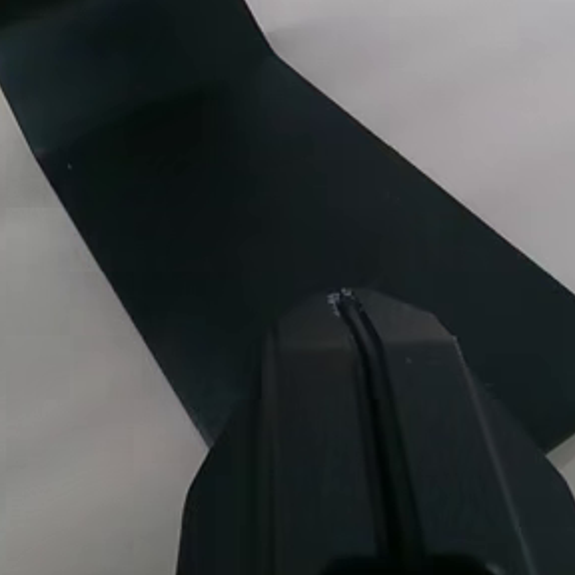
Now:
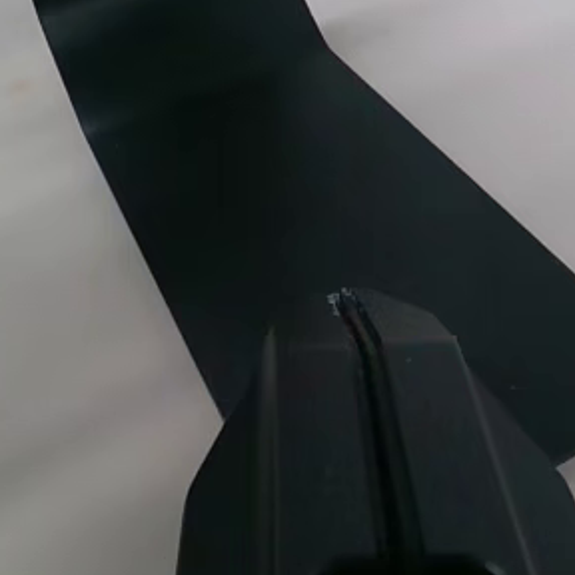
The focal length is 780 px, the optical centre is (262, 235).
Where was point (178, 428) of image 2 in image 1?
[148, 439]
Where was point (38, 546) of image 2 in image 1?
[6, 560]
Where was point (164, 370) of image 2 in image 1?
[135, 380]
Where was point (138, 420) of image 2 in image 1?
[108, 431]
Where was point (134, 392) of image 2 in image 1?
[104, 403]
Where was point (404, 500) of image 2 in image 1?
on the gripper
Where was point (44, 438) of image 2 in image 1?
[13, 450]
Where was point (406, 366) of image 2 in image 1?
on the gripper
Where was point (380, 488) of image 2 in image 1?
on the gripper
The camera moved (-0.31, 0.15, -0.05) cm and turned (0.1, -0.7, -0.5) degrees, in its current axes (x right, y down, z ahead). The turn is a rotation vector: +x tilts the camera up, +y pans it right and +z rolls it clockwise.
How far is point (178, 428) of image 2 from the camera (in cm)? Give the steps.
In image 1: (148, 439)
Lens distortion: small
Corrected for the turn = (148, 439) rotated by (-0.1, 0.7, 0.5) degrees = (156, 439)
Parallax in x = 156 − 178 = -22 px
Pixels from centre = 156 − 262 = -106 px
Depth = (focal length × move right − pixels from centre × move ahead) / parallax = (780 × (-0.31) − (-106) × (-0.05)) / (-22) = (-241.8 − 5.3) / (-22) = -247.1 / (-22) = 11.2 cm
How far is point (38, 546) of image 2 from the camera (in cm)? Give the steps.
In image 1: (6, 560)
Lens distortion: small
Corrected for the turn = (6, 560) rotated by (-0.1, 0.7, 0.5) degrees = (14, 558)
Parallax in x = 14 − 38 = -24 px
Pixels from centre = 14 − 262 = -248 px
Depth = (focal length × move right − pixels from centre × move ahead) / parallax = (780 × (-0.31) − (-248) × (-0.05)) / (-24) = (-241.8 − 12.4) / (-24) = -254.2 / (-24) = 10.6 cm
